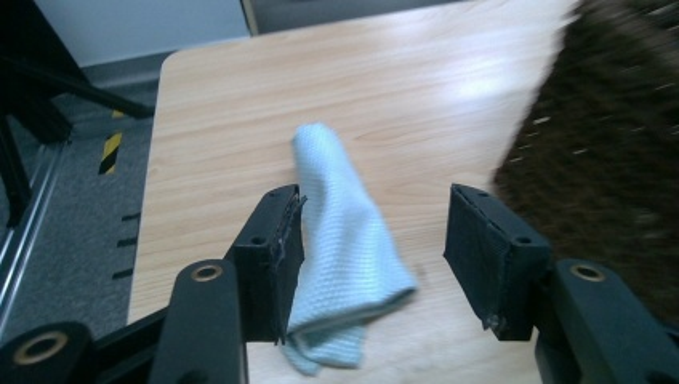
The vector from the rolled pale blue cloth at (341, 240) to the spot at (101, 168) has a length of 119.4 cm.
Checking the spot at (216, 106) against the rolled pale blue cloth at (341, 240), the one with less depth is the rolled pale blue cloth at (341, 240).
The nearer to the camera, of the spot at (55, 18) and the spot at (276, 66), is the spot at (276, 66).
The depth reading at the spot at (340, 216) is 18.5 cm.
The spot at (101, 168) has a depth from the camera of 109.7 cm.
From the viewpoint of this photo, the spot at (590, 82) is 13.5 cm away.
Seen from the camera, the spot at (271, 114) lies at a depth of 29.4 cm.
